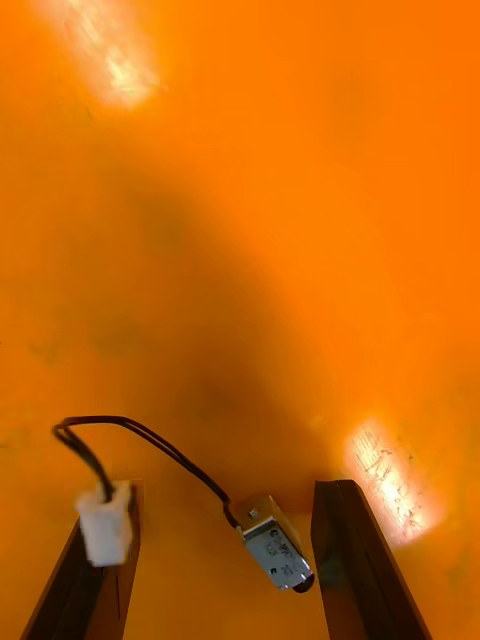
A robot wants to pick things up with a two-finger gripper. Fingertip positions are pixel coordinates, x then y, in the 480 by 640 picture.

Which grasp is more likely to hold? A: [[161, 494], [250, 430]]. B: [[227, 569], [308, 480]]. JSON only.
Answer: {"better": "B", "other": "misses"}

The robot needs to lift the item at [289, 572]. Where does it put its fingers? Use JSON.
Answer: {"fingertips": [[228, 572], [328, 495]]}

